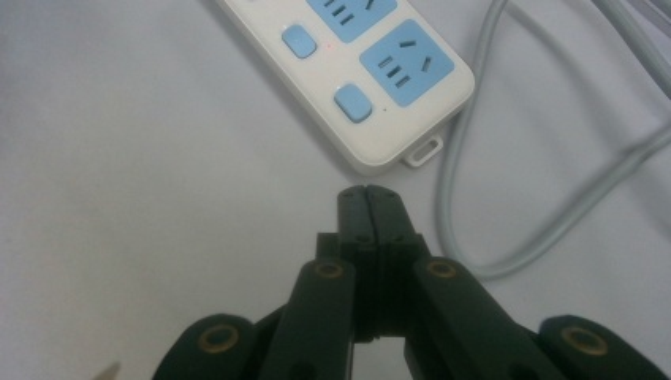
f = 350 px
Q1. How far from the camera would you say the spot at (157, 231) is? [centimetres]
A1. roughly 18.8 cm

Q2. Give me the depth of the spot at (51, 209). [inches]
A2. roughly 7.6 in

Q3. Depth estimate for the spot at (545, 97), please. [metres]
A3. roughly 0.191 m

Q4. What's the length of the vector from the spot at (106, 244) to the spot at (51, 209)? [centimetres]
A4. roughly 3.9 cm

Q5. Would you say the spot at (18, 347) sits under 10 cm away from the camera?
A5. no

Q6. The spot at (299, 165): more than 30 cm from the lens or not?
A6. no

